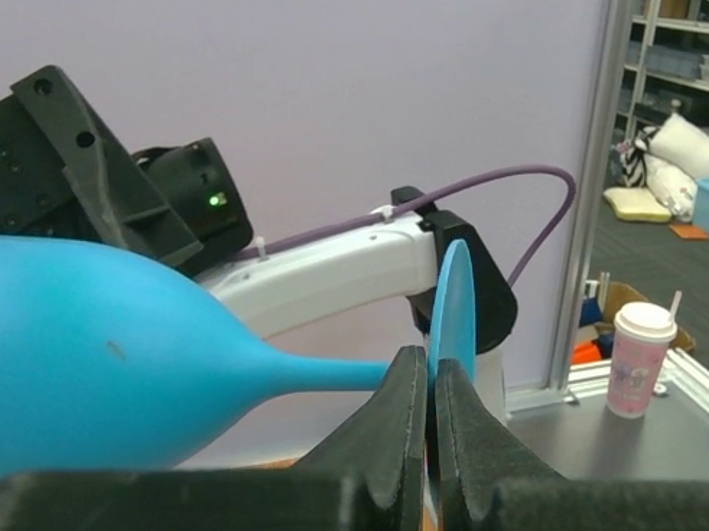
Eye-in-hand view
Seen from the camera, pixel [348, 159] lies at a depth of 0.789 m.
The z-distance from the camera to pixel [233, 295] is 0.422 m.
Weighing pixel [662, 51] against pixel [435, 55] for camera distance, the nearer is pixel [435, 55].
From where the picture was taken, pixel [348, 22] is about 0.720 m away.
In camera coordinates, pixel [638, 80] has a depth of 4.565 m.
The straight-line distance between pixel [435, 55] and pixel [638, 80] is 4.493 m.
